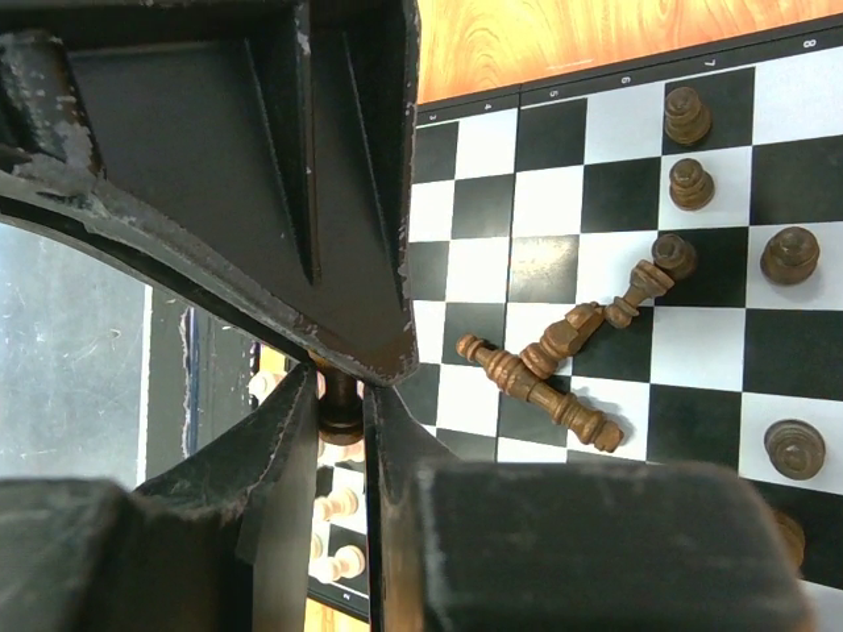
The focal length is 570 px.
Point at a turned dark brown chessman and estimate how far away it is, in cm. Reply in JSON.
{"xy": [593, 428], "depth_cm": 22.8}
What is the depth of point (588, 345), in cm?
24.5
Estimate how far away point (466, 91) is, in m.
0.311
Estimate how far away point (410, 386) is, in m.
0.295
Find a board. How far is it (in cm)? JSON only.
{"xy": [744, 354], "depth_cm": 21.1}
